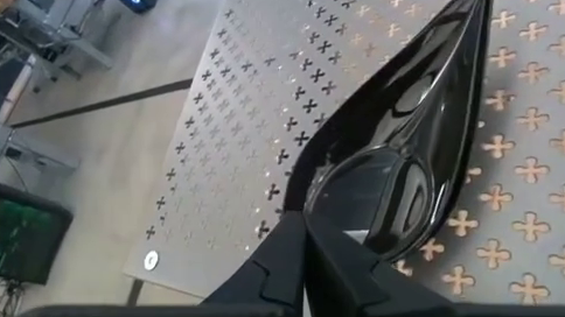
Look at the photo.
The distance separating the plate at (406, 152) and the spot at pixel (181, 183) is roughly 11.7cm.
The spot at pixel (343, 311) has a depth from the camera of 6.8cm.
The Euclidean distance from the spot at pixel (368, 14) to the spot at pixel (159, 143) measures 200.5cm.
Going straight from the spot at pixel (343, 311) to the spot at pixel (259, 22) covers 18.1cm.
Depth comparison of the spot at pixel (181, 183) and the plate at (406, 152): the farther is the spot at pixel (181, 183).
Along the camera's viewing axis, the spot at pixel (159, 143) is 204.1cm out.
Of the two, the spot at pixel (259, 22) and the spot at pixel (427, 277), the one nearest the camera is the spot at pixel (427, 277).
